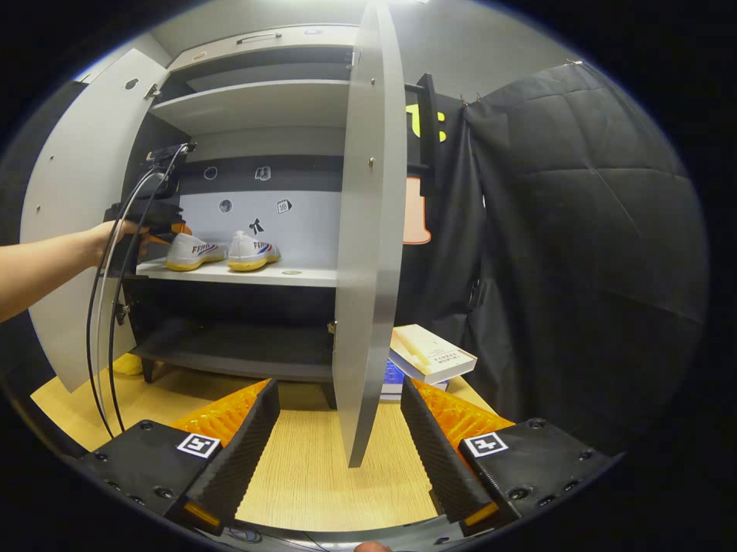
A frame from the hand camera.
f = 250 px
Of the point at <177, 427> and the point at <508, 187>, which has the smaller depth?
The point at <177, 427>.
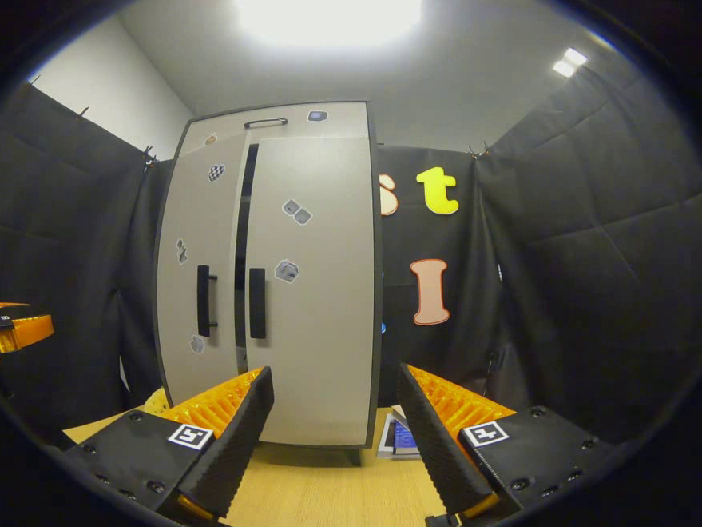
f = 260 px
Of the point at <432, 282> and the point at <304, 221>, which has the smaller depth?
The point at <304, 221>.
